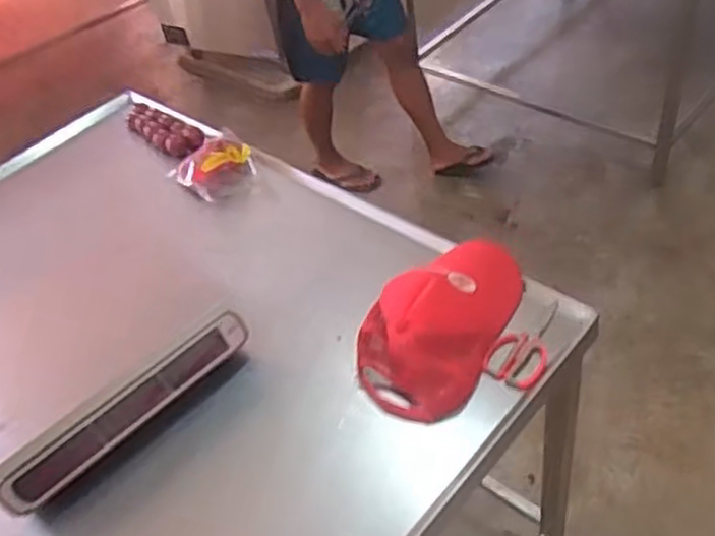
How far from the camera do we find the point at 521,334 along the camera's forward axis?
104.4 centimetres

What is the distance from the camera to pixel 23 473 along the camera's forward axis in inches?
36.85

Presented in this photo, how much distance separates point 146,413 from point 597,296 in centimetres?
171.4

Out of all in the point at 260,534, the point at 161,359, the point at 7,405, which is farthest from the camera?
the point at 7,405

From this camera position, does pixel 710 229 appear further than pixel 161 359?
Yes

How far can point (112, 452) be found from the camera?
39.38 inches

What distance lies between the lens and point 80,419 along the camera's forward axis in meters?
0.976

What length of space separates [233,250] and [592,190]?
5.860 ft

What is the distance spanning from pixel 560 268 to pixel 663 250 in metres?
0.364

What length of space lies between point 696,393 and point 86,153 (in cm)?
177.1

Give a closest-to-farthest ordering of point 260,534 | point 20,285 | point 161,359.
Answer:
point 260,534 < point 161,359 < point 20,285

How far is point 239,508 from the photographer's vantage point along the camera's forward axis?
38.03 inches

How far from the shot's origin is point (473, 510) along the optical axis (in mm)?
1796

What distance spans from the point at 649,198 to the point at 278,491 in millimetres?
2149

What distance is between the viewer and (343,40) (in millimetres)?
2394

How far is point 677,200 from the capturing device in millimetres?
2603

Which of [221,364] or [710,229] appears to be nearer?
[221,364]

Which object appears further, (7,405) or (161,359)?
(7,405)

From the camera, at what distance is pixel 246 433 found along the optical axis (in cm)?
102.0

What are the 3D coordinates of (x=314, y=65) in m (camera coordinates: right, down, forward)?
(-0.126, -0.656, 2.506)

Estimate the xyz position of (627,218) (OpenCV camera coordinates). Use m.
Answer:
(0.988, -0.182, 2.612)

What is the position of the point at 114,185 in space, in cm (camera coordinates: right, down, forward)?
(-50.1, -16.8, 164.2)

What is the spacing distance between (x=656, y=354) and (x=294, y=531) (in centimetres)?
163.4
